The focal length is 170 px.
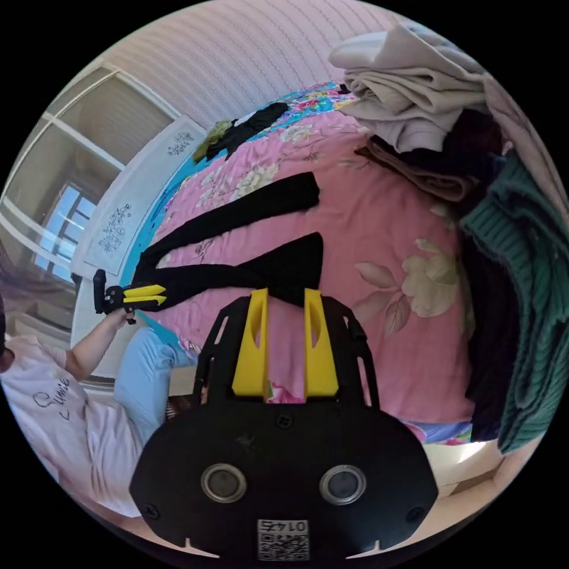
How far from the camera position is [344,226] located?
0.225m

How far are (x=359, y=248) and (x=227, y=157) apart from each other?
2.507ft

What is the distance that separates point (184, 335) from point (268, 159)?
1.756 ft

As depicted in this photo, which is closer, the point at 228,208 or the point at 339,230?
the point at 339,230

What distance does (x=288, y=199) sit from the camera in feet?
0.896

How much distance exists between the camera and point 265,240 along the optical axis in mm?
287

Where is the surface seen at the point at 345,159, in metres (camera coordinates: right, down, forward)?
(0.130, -0.275, 0.274)

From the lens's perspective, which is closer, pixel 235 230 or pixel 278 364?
pixel 278 364

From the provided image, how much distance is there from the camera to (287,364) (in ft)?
0.680

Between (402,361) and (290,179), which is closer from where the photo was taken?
(402,361)

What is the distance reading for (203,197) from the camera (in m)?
0.547

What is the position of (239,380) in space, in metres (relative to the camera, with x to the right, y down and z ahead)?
(-0.019, 0.037, 0.062)

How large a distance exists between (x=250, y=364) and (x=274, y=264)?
0.198m

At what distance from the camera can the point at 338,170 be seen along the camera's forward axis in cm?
27.2

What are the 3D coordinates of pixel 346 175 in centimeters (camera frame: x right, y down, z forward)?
(11.7, -21.5, 25.7)

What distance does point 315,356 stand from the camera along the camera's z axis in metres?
0.072

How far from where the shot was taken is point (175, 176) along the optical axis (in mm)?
1136

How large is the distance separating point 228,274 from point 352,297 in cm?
20.9

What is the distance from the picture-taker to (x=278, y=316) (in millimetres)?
231

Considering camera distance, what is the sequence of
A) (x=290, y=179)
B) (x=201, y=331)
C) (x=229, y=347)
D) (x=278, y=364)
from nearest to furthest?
(x=229, y=347) < (x=278, y=364) < (x=290, y=179) < (x=201, y=331)

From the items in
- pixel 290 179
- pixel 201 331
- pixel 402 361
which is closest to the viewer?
pixel 402 361

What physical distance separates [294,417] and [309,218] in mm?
266

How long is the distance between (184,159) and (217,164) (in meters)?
1.141
